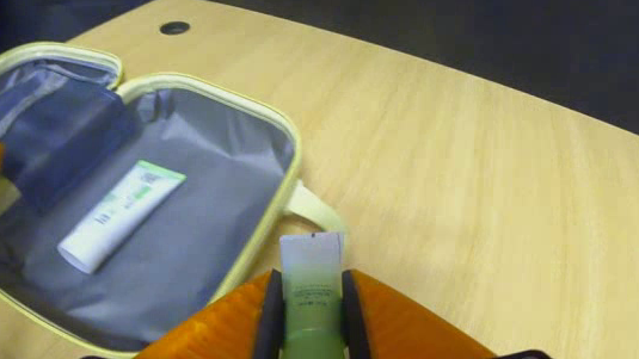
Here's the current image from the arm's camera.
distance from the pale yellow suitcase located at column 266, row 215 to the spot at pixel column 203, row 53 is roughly 0.393 m
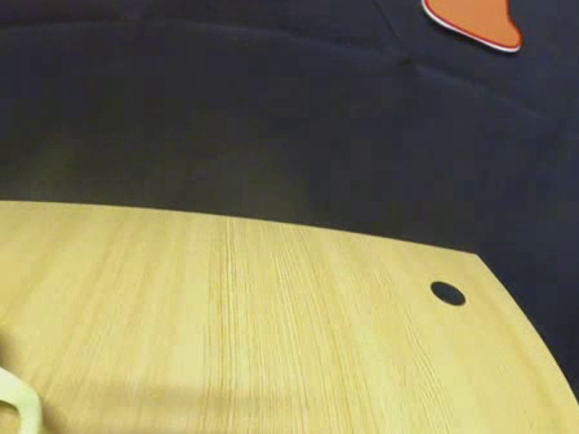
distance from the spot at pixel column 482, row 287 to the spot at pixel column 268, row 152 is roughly 0.396 m
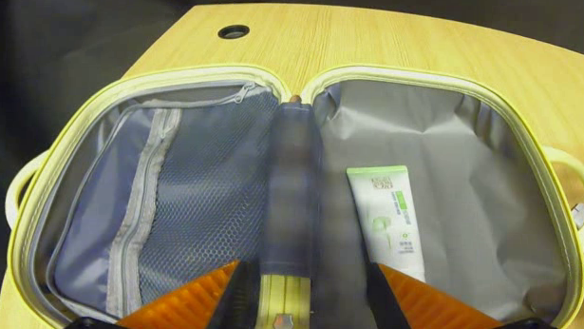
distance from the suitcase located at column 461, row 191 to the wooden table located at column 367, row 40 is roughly 0.333 m
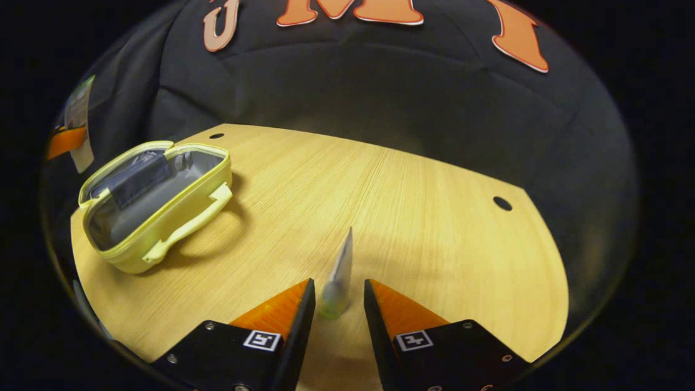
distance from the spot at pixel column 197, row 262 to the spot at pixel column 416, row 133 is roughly 0.544 m
